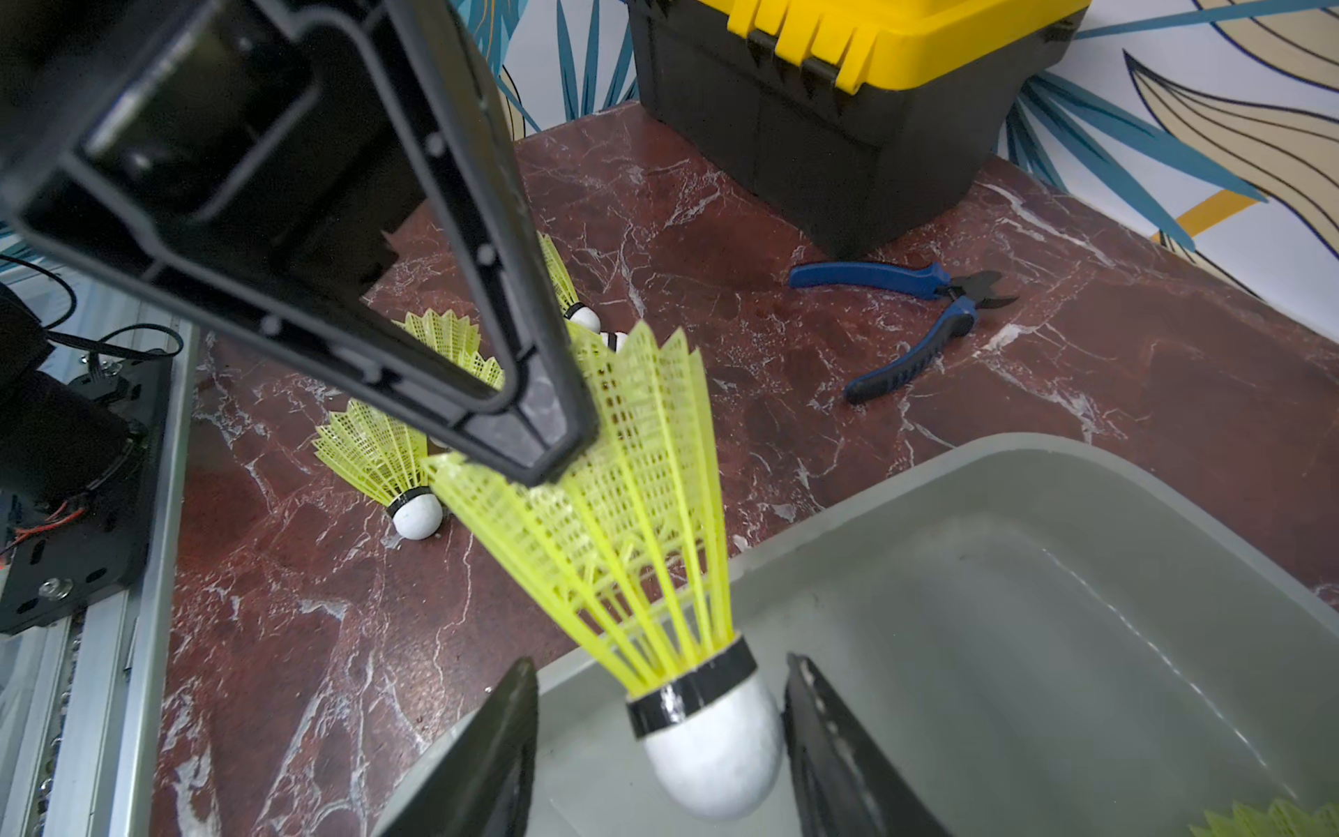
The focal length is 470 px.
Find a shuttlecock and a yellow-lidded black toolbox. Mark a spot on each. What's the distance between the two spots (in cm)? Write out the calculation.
Shuttlecock: pixel (369, 446), depth ≈ 27.0 cm
Yellow-lidded black toolbox: pixel (848, 102), depth ≈ 27.8 cm
Offset across the image ≈ 33.7 cm
Depth offset = 27.8 - 27.0 = 0.8 cm
Distance = √(offset across the image² + depth offset²) = √(33.7² + 0.8²) = 33.7 cm
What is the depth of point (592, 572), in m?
0.085
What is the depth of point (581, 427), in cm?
7.7
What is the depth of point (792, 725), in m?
0.089
